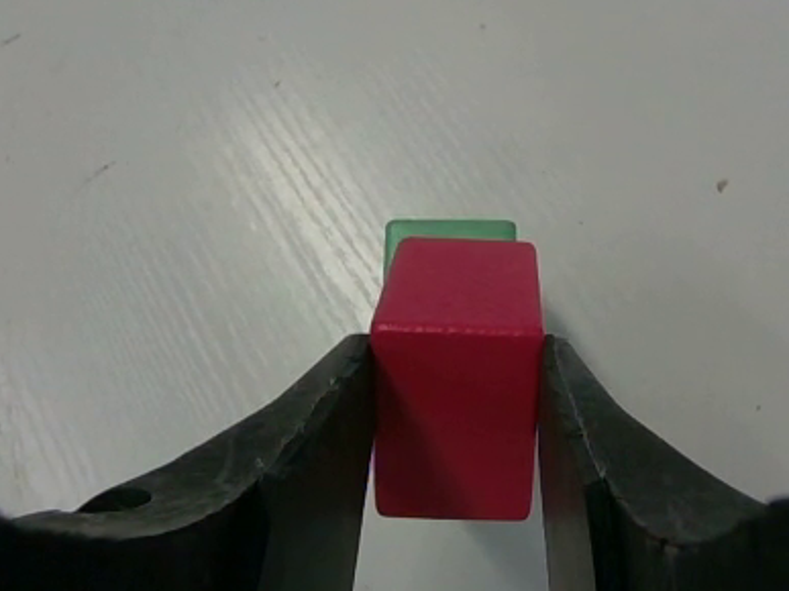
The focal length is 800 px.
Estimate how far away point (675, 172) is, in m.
0.259
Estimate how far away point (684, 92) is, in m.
0.266
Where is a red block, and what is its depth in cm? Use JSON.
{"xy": [457, 331], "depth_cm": 13.8}
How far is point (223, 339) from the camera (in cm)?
25.4
